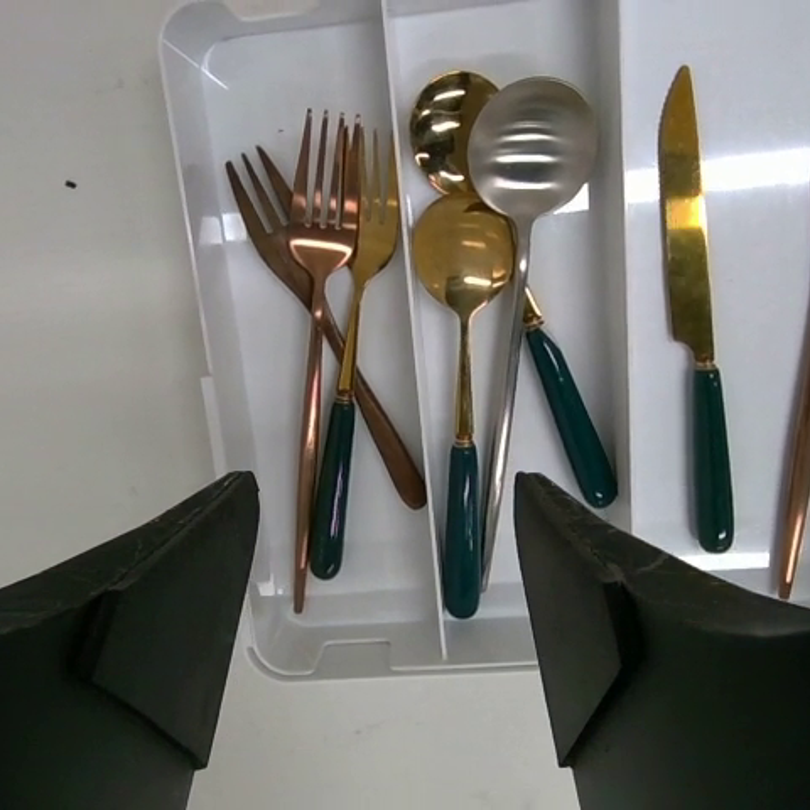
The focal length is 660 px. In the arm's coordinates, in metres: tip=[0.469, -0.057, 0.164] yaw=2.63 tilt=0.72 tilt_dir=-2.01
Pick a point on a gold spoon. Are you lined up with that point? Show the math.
Gold spoon: at (463, 243)
Going straight down, the gripper lands at: (413, 396)
Offset right in the picture ≈ 0.020 m
Offset up in the picture ≈ 0.063 m
Picture right, in the arm's axes = (cos(yaw), sin(yaw)) = (cos(2.63), sin(2.63)) = (-0.872, 0.490)
Picture up, in the arm's axes = (-sin(yaw), cos(yaw)) = (-0.490, -0.872)
Move = offset right · picture right + offset up · picture up = 0.020 · (-0.872, 0.490) + 0.063 · (-0.490, -0.872) = (-0.048, -0.045) m
New position = tip + move = (0.469, -0.057) + (-0.048, -0.045) = (0.421, -0.102) m
Distance to move = √((-0.048)² + (-0.045)²) = 0.066 m
Lined up (within 0.02 m)? 0.066 ≥ 0.02, so no
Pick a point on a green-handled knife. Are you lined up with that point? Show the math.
Green-handled knife: at (677, 151)
Going straight down, the gripper lands at: (413, 396)
Offset right in the picture ≈ 0.103 m
Offset up in the picture ≈ 0.098 m
Picture right, in the arm's axes = (cos(yaw), sin(yaw)) = (cos(2.63), sin(2.63)) = (-0.872, 0.490)
Picture up, in the arm's axes = (-sin(yaw), cos(yaw)) = (-0.490, -0.872)
Move = offset right · picture right + offset up · picture up = 0.103 · (-0.872, 0.490) + 0.098 · (-0.490, -0.872) = (-0.138, -0.035) m
New position = tip + move = (0.469, -0.057) + (-0.138, -0.035) = (0.331, -0.092) m
Distance to move = √((-0.138)² + (-0.035)²) = 0.142 m
Lined up (within 0.02 m)? 0.142 ≥ 0.02, so no
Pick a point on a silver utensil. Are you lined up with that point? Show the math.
Silver utensil: at (534, 134)
Going straight down, the gripper lands at: (413, 396)
Offset right in the picture ≈ 0.045 m
Offset up in the picture ≈ 0.100 m
Picture right, in the arm's axes = (cos(yaw), sin(yaw)) = (cos(2.63), sin(2.63)) = (-0.872, 0.490)
Picture up, in the arm's axes = (-sin(yaw), cos(yaw)) = (-0.490, -0.872)
Move = offset right · picture right + offset up · picture up = 0.045 · (-0.872, 0.490) + 0.100 · (-0.490, -0.872) = (-0.088, -0.065) m
New position = tip + move = (0.469, -0.057) + (-0.088, -0.065) = (0.381, -0.122) m
Distance to move = √((-0.088)² + (-0.065)²) = 0.109 m
Lined up (within 0.02 m)? 0.109 ≥ 0.02, so no
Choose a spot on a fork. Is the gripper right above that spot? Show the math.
Fork: at (321, 235)
Going straight down, the gripper lands at: (413, 396)
Offset right in the picture ≈ -0.036 m
Offset up in the picture ≈ 0.067 m
Picture right, in the arm's axes = (cos(yaw), sin(yaw)) = (cos(2.63), sin(2.63)) = (-0.872, 0.490)
Picture up, in the arm's axes = (-sin(yaw), cos(yaw)) = (-0.490, -0.872)
Move = offset right · picture right + offset up · picture up = -0.036 · (-0.872, 0.490) + 0.067 · (-0.490, -0.872) = (-0.001, -0.076) m
New position = tip + move = (0.469, -0.057) + (-0.001, -0.076) = (0.468, -0.133) m
Distance to move = √((-0.001)² + (-0.076)²) = 0.076 m
Lined up (within 0.02 m)? 0.076 ≥ 0.02, so no
